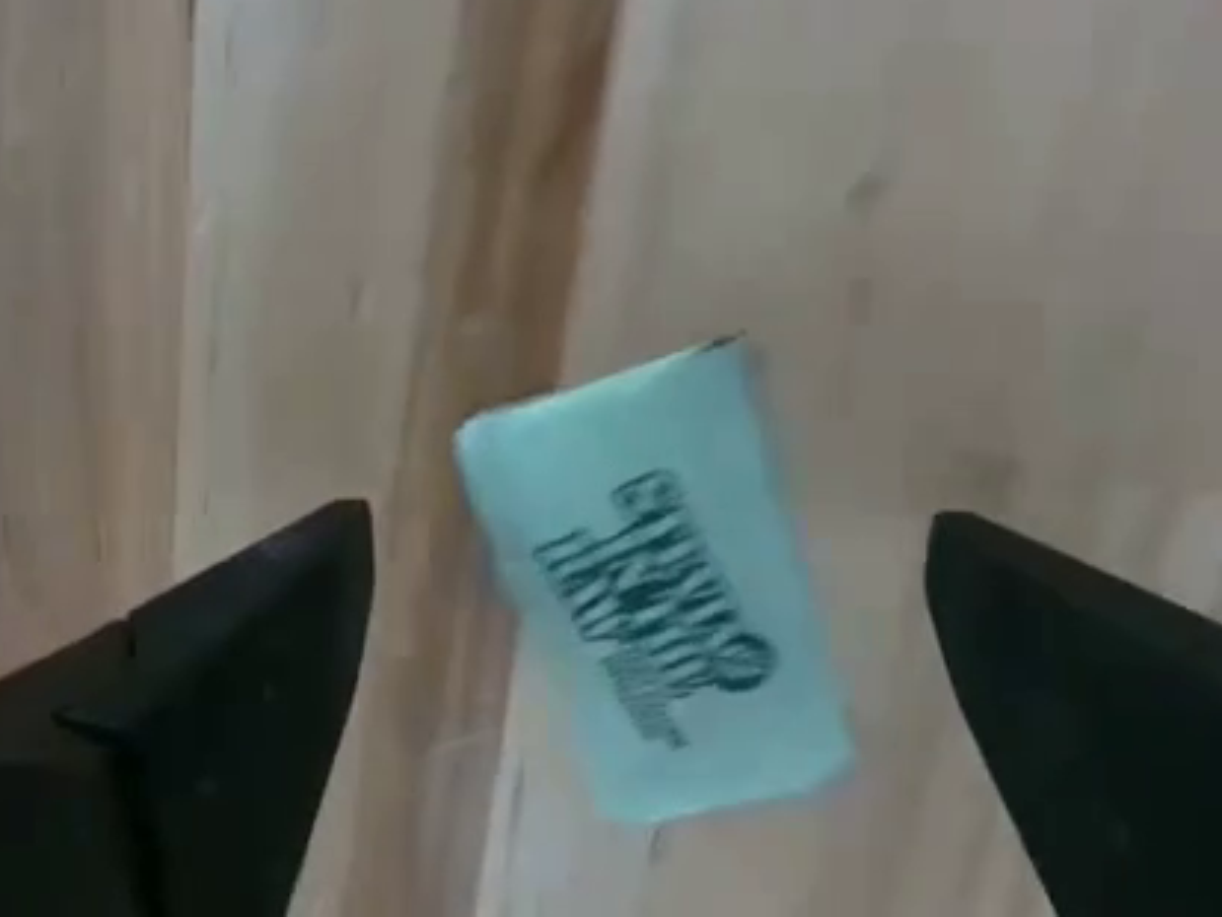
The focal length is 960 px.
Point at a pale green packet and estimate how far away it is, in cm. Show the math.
Location: (658, 587)
Endpoints: (524, 633), (800, 555)
Size in the image = sqrt((800 - 524)^2 + (633 - 555)^2) = 287 px
True size ≈ 4.1 cm
Depth = focal length * true size / size in the image = 960 * 4.1 / 287 = 13.7 cm
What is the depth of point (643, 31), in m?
0.116
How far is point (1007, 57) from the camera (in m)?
0.117
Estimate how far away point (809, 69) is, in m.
0.117
